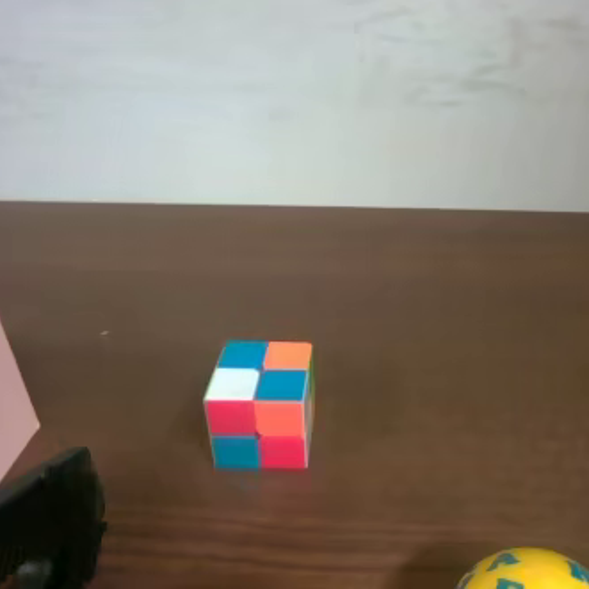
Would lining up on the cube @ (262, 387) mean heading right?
no

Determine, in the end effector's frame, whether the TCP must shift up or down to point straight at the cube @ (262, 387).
down

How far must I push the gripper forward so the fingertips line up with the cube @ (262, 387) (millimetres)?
171

